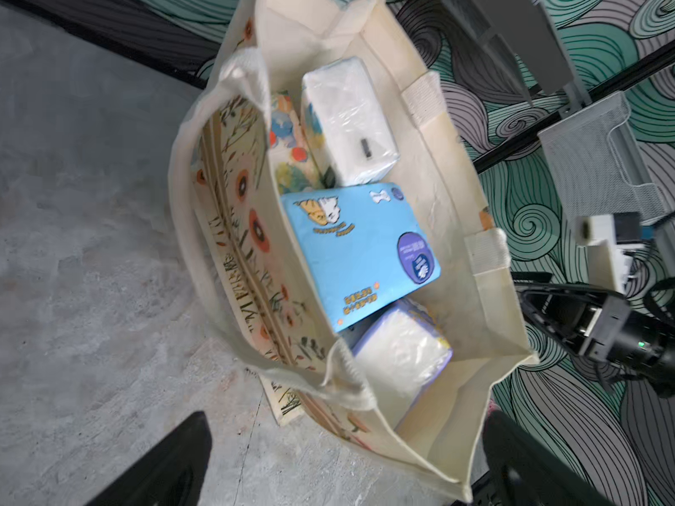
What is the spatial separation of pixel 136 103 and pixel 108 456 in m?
0.411

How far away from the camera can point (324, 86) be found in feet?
0.761

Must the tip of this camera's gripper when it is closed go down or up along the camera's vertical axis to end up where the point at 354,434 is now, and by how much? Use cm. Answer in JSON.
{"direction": "down", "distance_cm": 6.1}

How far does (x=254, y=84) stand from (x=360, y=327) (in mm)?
164

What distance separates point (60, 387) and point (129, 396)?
0.058 metres

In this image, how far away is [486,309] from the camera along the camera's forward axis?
0.878 ft

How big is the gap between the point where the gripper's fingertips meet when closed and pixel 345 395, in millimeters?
50

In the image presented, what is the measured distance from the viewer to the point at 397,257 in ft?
0.769

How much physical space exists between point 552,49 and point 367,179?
34.6 cm

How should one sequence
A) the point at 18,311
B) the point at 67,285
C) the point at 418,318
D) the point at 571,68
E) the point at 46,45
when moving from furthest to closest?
the point at 571,68
the point at 46,45
the point at 67,285
the point at 18,311
the point at 418,318

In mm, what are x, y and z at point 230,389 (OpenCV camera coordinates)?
(-137, 164, 365)

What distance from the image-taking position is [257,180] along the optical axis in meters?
0.173

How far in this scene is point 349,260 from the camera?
208mm

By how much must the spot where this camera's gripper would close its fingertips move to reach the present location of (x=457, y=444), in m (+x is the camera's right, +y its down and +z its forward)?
(0.074, 0.063, 0.083)

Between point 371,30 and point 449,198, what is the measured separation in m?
0.172

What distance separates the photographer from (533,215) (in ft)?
2.489

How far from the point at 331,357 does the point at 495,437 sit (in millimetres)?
80

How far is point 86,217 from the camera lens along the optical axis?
33.6cm

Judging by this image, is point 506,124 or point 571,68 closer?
point 571,68

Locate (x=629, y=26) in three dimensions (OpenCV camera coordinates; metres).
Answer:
(0.571, -0.414, 0.541)

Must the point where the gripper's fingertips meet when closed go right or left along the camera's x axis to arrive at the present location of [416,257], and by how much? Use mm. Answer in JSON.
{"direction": "right", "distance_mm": 66}

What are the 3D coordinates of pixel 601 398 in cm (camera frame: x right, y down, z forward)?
(61.0, 31.4, 62.3)

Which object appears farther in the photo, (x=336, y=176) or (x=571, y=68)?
(x=571, y=68)

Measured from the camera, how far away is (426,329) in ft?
0.705

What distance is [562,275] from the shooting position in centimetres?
69.8

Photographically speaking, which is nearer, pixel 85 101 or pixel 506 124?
pixel 85 101

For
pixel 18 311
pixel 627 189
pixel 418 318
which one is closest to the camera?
pixel 418 318
